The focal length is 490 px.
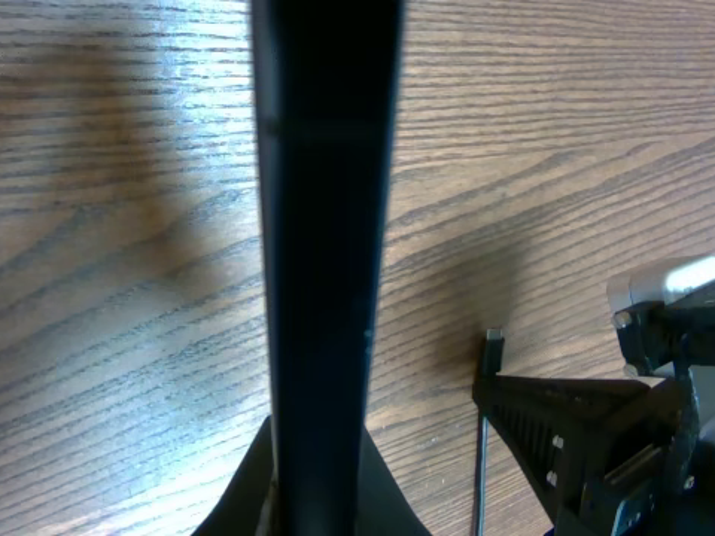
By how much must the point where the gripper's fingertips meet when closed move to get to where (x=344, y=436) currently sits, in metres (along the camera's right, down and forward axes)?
(0.007, -0.014, -0.037)

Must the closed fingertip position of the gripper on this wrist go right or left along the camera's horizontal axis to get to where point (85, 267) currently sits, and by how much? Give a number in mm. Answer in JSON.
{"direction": "left", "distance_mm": 84}

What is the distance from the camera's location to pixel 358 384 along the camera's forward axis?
54 mm

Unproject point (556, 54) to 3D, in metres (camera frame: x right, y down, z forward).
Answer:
(0.096, -0.104, 0.243)

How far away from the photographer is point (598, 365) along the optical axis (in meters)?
0.344

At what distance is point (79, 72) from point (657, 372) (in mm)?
221

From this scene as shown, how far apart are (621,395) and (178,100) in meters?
0.213

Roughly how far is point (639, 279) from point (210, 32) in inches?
6.83

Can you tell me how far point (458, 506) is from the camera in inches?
12.14

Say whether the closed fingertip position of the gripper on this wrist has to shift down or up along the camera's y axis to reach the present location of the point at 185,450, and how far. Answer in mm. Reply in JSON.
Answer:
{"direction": "down", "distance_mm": 42}

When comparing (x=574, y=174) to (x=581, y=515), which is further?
(x=574, y=174)

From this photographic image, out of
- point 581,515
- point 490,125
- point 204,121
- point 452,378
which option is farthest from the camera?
point 452,378

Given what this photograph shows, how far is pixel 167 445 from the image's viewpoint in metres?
0.192

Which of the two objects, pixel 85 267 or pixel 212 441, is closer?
pixel 85 267

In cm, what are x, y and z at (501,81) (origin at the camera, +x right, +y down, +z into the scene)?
(6.6, -8.7, 22.9)

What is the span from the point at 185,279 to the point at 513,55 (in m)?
0.178

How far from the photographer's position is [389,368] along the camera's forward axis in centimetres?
24.3

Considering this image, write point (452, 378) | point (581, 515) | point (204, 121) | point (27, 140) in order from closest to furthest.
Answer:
1. point (27, 140)
2. point (204, 121)
3. point (581, 515)
4. point (452, 378)

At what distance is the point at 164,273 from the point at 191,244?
0.046 ft

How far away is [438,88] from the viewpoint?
0.697ft

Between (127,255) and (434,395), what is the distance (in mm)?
175

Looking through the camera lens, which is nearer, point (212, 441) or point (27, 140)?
point (27, 140)

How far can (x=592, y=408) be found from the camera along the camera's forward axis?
0.695ft

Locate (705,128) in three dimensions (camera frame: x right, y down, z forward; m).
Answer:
(0.224, -0.090, 0.329)

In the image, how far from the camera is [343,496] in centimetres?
6.3

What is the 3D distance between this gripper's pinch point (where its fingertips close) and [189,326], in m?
0.106

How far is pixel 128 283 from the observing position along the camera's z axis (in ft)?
0.547
